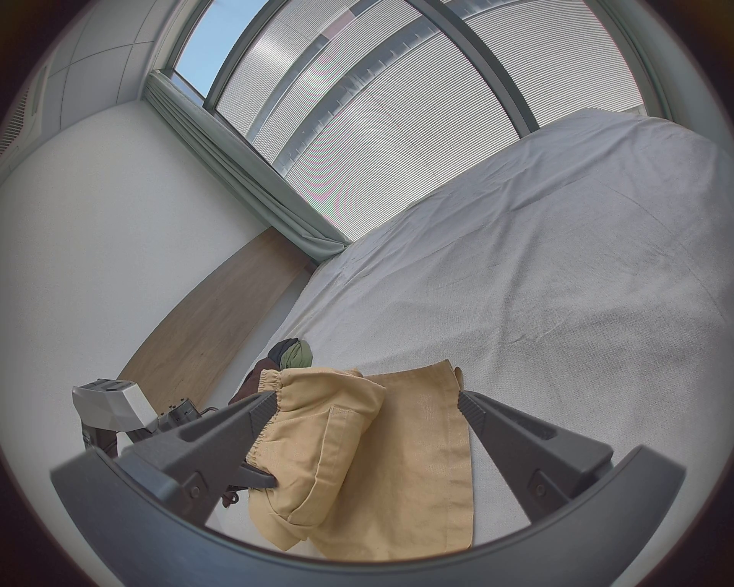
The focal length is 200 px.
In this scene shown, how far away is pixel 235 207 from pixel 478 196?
1488 mm

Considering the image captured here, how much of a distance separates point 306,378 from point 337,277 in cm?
74.3

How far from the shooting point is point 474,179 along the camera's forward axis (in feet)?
2.104

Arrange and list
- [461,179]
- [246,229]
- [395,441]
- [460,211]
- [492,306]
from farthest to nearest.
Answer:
[246,229] > [461,179] > [460,211] > [492,306] > [395,441]

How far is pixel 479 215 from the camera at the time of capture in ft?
1.423

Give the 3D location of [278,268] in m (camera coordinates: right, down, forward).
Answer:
(-0.584, -0.171, 1.253)

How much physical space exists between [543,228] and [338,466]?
0.441 m

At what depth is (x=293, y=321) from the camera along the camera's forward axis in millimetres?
861

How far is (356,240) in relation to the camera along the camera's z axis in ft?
4.179

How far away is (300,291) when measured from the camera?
4.324 ft

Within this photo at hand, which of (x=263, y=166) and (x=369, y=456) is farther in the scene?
(x=263, y=166)

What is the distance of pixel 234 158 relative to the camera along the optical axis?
3.310 ft

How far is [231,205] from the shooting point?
1.180m

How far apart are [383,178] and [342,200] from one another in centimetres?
29.4

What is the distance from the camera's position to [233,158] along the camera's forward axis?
100.8 cm

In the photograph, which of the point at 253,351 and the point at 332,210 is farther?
the point at 332,210

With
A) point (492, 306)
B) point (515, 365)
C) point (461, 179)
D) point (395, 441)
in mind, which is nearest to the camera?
point (515, 365)

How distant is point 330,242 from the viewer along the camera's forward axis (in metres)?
1.306

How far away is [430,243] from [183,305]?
112.3cm

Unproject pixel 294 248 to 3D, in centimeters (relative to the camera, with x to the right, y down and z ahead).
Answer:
(-52.9, -34.1, 140.9)

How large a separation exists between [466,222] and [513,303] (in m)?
0.314

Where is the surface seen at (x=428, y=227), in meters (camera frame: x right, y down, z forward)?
(0.205, -0.216, 0.611)

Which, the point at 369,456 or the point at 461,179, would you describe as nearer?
the point at 369,456
